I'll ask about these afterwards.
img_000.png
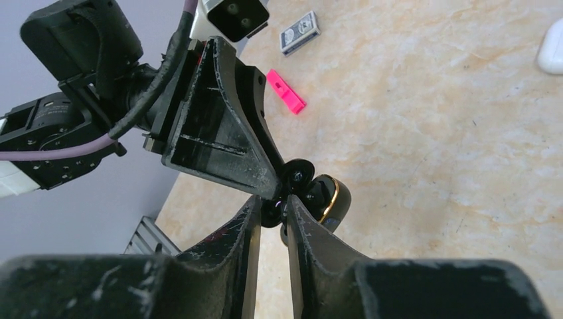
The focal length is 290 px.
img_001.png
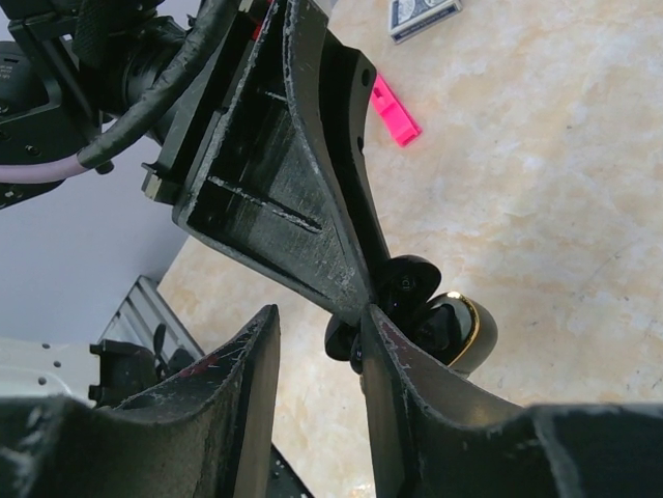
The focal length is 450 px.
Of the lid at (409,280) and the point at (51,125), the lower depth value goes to the lid at (409,280).
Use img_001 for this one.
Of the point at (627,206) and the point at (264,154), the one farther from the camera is the point at (627,206).
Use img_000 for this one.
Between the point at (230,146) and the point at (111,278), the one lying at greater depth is the point at (230,146).
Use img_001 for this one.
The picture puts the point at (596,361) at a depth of 30.9 centimeters.
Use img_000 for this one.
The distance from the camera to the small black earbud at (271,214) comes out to 19.0 centimeters.
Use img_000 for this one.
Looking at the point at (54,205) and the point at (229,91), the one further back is the point at (54,205).
